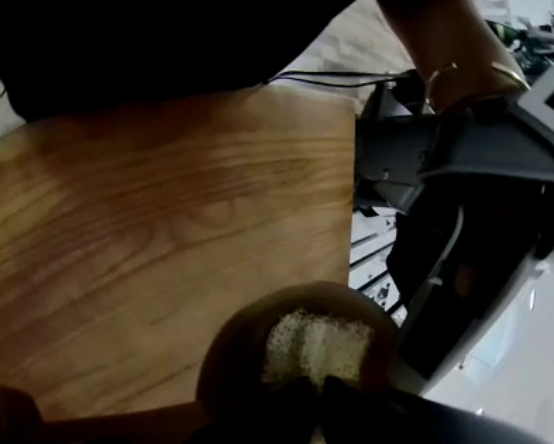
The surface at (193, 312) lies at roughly 342 mm from the camera.
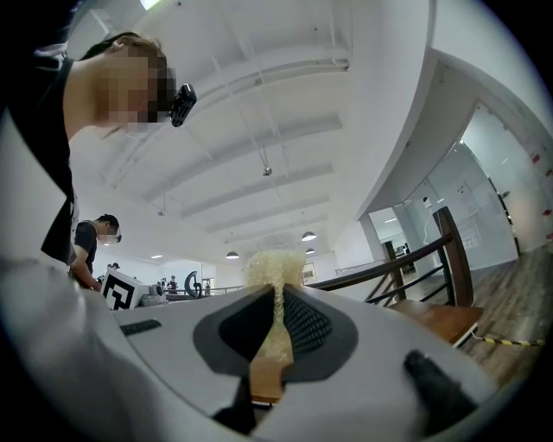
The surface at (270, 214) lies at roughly 5488 mm from the camera.
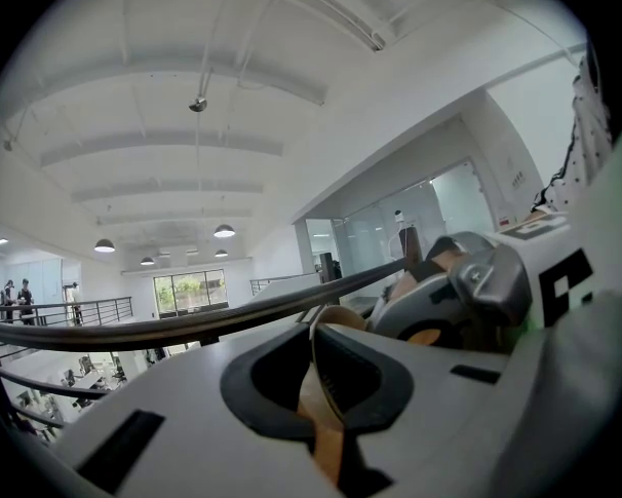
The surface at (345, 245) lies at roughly 4827 mm from the camera.
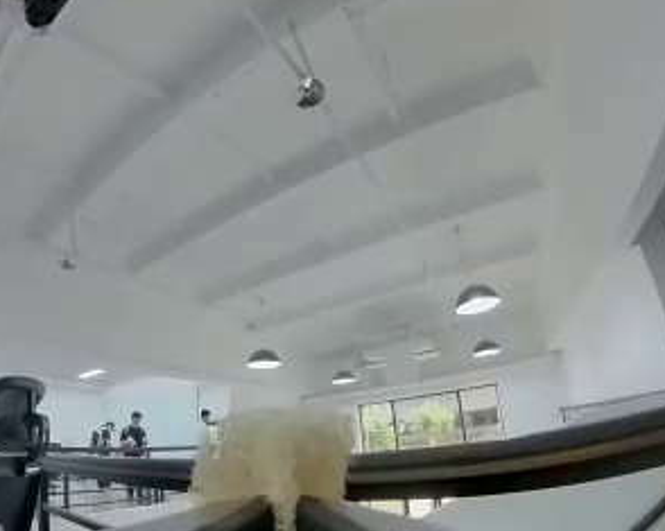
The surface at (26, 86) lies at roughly 2119 mm from the camera.
